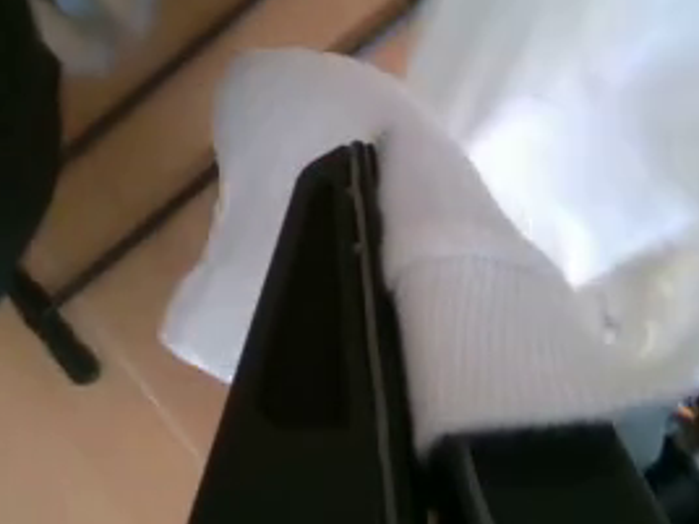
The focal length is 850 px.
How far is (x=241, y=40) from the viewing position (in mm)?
1262

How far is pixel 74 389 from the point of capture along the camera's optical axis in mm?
1280

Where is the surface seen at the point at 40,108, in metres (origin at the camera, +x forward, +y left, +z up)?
(0.553, 0.204, 0.102)

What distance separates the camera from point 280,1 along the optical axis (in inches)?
49.86

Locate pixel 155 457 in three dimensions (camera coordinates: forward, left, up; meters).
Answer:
(1.270, 0.285, -0.286)

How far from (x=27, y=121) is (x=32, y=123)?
0.015 meters

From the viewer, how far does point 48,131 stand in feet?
1.910

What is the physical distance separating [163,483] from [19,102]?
0.879 metres

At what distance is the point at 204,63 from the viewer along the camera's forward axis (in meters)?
1.270

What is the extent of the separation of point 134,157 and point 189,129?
0.094 metres

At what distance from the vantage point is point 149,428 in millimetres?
1271

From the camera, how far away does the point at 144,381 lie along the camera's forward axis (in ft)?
4.175

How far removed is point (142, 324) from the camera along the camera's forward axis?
1272mm

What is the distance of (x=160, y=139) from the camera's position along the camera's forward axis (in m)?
1.274

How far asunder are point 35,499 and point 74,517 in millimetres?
66

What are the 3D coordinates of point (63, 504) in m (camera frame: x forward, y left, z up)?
(1.277, 0.423, -0.359)
